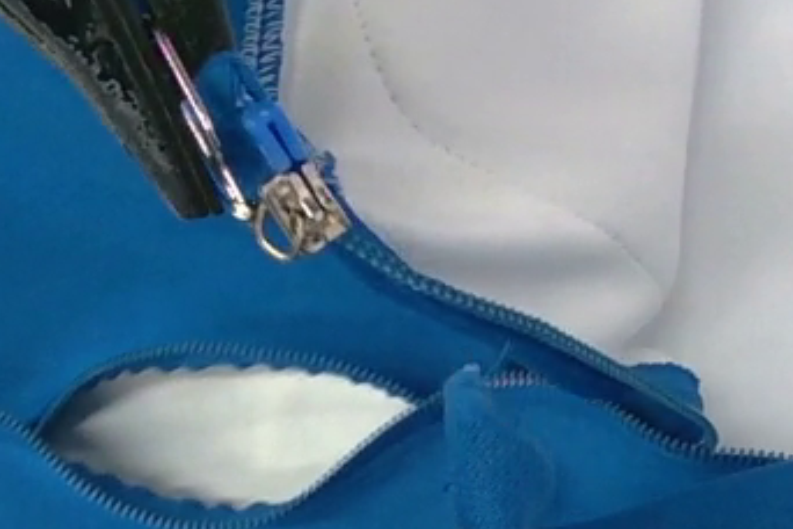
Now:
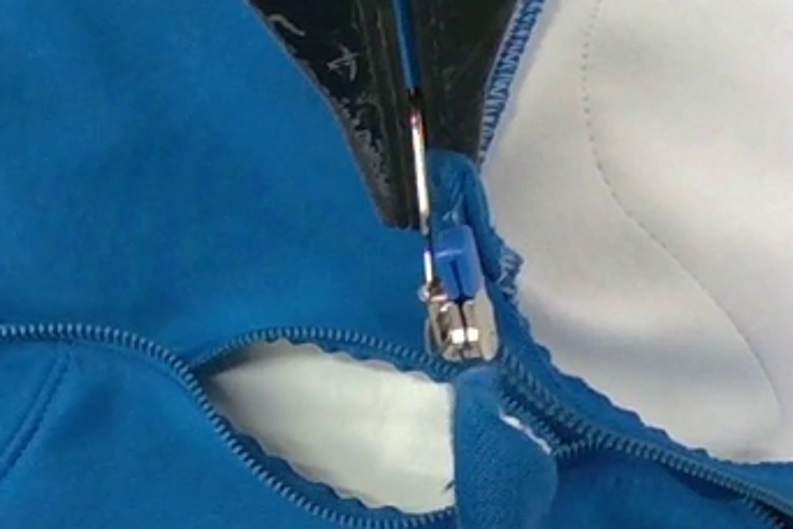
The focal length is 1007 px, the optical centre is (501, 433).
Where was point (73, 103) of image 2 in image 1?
out of view
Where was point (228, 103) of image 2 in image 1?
[11, 163]
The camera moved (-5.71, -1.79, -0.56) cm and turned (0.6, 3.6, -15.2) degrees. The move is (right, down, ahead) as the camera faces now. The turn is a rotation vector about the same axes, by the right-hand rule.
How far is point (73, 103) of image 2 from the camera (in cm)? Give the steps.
Same point in image 1: out of view, so can't triangulate
Depth ~ 29.2 cm
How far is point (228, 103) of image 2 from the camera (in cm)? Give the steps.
Same point in image 1: (11, 163)
Lens distortion: small
Corrected for the turn = (11, 163) rotated by (-0.6, -3.6, 15.2) degrees = (23, 35)
Parallax in x = 23 - 228 = -205 px
Pixels from centre = 23 - 501 = -478 px
Depth = (focal length * move right - pixels from centre * move ahead) / parallax = (1007 * (-5.71) - (-478) * (-0.56)) / (-205) = (-5749.97 - 267.68) / (-205) = -6017.65 / (-205) = 29.4 cm
